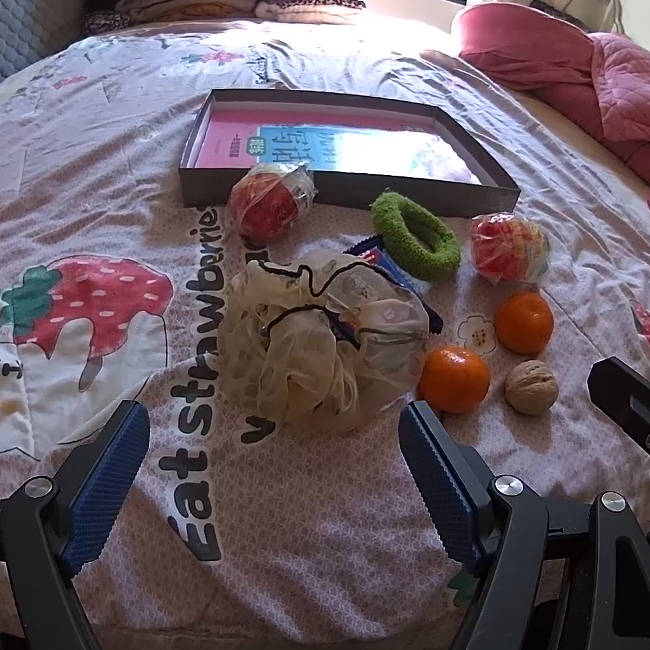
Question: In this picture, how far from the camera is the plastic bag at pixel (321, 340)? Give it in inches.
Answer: Approx. 6.5 in.

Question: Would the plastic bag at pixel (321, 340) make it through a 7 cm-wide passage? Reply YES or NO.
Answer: NO.

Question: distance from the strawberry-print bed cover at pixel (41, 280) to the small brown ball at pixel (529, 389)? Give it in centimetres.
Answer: Approx. 30.6 cm.

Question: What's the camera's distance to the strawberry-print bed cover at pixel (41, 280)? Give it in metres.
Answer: Approx. 0.227 m.

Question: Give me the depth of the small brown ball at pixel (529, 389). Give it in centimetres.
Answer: Approx. 18.0 cm.

